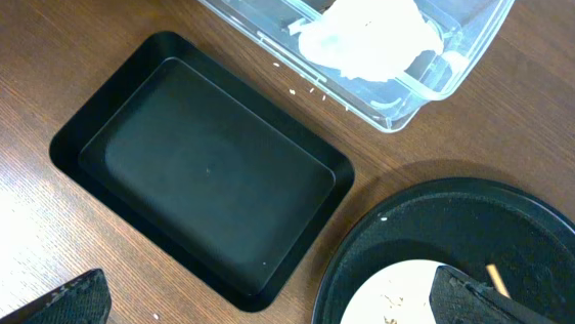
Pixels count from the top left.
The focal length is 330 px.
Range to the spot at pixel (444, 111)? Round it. 43 centimeters, roughly.
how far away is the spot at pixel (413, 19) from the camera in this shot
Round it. Maybe 43 centimeters.
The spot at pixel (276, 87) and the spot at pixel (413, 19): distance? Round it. I get 20 centimeters.
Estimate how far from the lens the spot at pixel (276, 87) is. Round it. That's 41 centimeters.
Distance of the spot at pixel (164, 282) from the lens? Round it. About 34 centimeters from the camera.
